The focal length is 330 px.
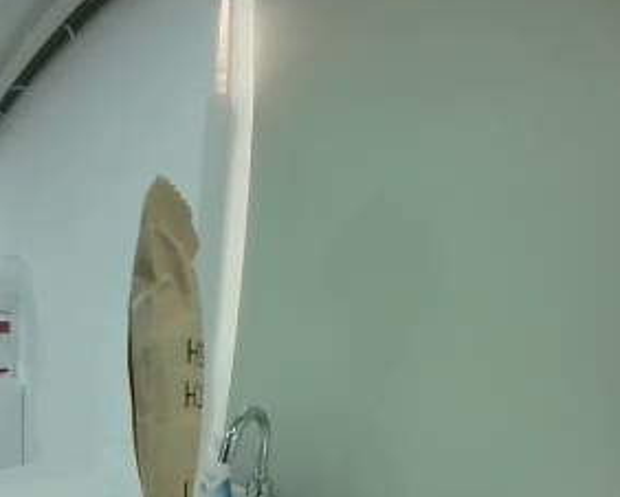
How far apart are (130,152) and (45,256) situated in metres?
0.599

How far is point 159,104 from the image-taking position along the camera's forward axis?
0.954m

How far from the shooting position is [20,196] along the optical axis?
131.3 cm

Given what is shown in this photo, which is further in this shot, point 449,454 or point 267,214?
point 267,214

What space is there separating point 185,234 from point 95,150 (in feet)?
4.078

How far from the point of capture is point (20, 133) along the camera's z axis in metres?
1.529

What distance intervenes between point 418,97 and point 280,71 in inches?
16.10

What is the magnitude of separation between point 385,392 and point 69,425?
3.257 feet

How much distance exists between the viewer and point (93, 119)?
1.122m

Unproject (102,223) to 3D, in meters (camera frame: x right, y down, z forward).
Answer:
(-0.636, -0.114, 0.936)

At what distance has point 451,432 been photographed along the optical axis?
613 mm

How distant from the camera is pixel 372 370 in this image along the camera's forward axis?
698mm

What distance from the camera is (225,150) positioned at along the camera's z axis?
2.991 feet

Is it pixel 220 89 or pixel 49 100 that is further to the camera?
pixel 49 100

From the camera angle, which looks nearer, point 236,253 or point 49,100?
point 236,253

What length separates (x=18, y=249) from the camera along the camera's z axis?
1203 mm

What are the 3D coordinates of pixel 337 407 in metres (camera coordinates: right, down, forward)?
(0.077, 0.337, 0.696)

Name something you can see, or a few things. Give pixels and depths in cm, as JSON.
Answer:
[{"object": "tan packet", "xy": [165, 348], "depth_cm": 8.6}]
